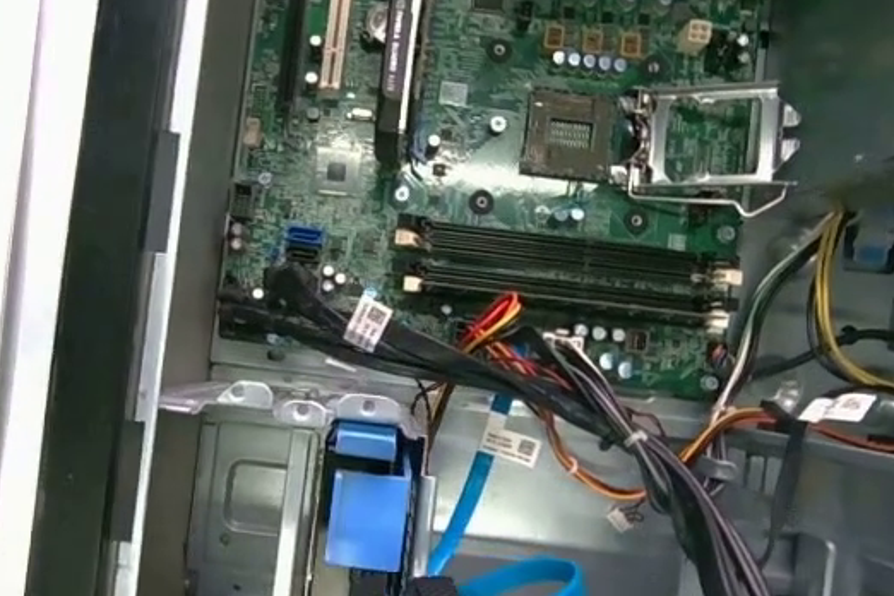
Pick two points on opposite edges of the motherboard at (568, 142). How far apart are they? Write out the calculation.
Real size ≈ 24.5 cm
Opposite edges: (245, 101), (771, 169)
Apparent size = √((771 - 245)² + (169 - 101)²) = 530 px
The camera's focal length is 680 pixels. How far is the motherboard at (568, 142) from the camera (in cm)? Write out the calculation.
Distance = focal length · real size / apparent size = 680 · 24.5 / 530 = 31.4 cm
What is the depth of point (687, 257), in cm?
32.0
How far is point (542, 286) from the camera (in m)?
0.317
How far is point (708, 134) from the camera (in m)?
0.327
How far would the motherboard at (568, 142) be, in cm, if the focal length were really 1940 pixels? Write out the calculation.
Distance = focal length · real size / apparent size = 1940 · 24.5 / 530 = 89.7 cm
